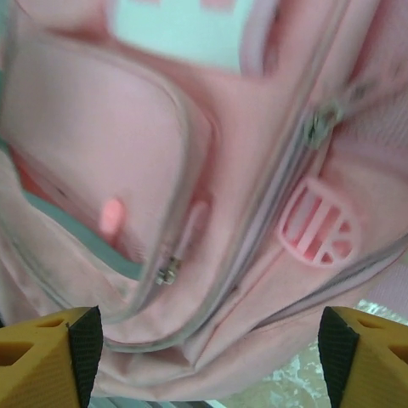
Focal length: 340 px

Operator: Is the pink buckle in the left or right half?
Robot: Right.
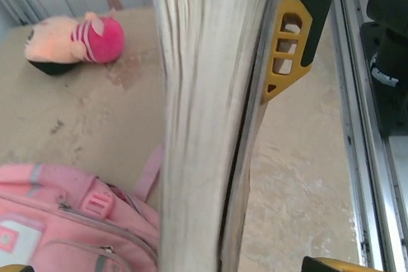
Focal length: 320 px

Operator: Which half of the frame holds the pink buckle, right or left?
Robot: Left.
